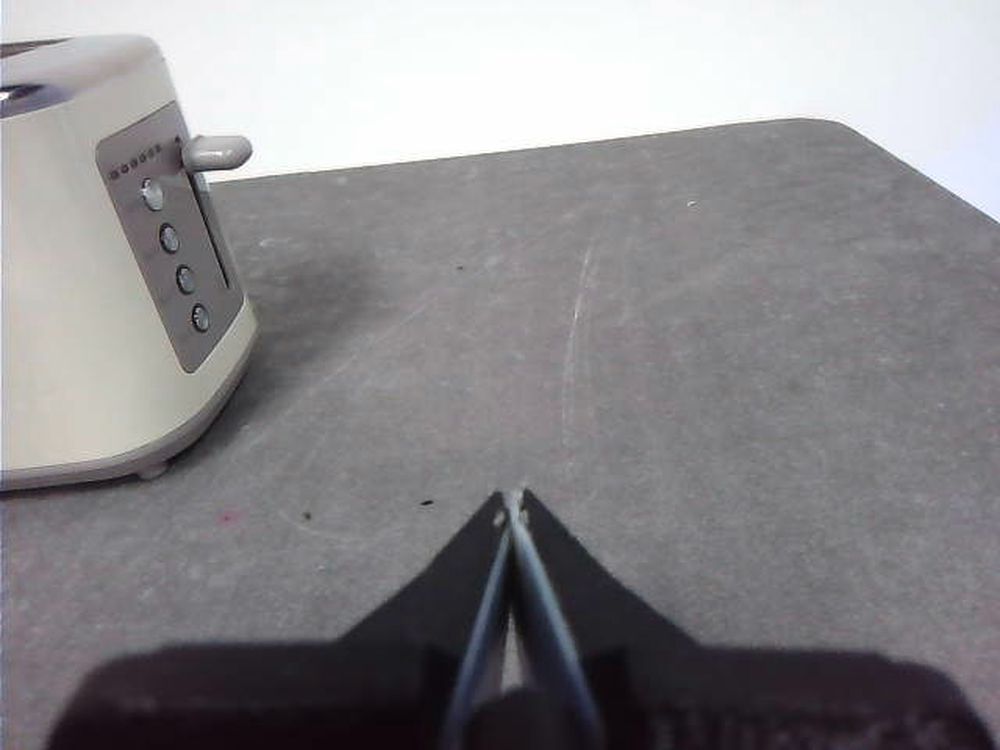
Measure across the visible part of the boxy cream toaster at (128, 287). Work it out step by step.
Real size: about 19.6 cm
Endpoints: (128, 36), (128, 472)
Size in pixels = 472 - 36 = 436 px
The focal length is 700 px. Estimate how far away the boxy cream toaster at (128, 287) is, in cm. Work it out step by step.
Distance from the camera = focal length * real size / size in pixels = 700 * 19.6 / 436 = 31.5 cm
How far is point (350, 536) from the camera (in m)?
0.296
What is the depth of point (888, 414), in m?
0.326
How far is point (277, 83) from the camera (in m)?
0.691
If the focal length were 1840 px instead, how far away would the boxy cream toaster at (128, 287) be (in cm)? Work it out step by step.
Distance from the camera = focal length * real size / size in pixels = 1840 * 19.6 / 436 = 82.7 cm
